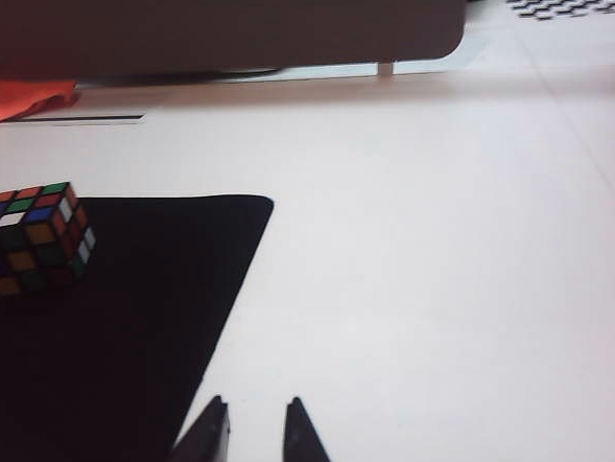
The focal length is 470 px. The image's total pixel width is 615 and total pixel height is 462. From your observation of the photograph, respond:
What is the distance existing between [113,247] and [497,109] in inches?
17.28

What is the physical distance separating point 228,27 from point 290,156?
0.289 metres

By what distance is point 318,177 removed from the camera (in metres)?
0.461

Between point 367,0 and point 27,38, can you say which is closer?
point 367,0

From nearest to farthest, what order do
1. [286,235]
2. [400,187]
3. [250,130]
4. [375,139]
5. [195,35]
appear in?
[286,235], [400,187], [375,139], [250,130], [195,35]

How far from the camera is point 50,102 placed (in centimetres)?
73.1

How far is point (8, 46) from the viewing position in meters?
0.760

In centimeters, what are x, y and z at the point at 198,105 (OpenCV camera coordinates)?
(-15.3, -17.7, 66.8)

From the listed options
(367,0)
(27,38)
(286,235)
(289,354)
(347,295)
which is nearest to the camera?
(289,354)

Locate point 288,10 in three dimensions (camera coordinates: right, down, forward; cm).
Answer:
(-2.6, -30.0, 64.9)

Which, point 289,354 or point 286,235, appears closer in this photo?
point 289,354

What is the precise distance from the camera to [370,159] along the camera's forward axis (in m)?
0.480

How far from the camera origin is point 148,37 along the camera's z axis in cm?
70.8

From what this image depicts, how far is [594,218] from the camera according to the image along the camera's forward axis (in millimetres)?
363

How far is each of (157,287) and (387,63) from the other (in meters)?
0.494

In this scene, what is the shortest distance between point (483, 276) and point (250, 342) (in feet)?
0.531

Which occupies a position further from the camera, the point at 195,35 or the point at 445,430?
the point at 195,35

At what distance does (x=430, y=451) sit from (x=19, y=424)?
21.5 centimetres

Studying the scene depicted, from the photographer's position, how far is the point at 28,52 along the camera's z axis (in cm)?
76.0

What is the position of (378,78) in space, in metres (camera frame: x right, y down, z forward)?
(0.102, -0.218, 0.682)

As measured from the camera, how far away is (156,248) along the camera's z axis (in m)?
0.381

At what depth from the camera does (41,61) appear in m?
0.765

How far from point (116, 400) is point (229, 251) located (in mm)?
139
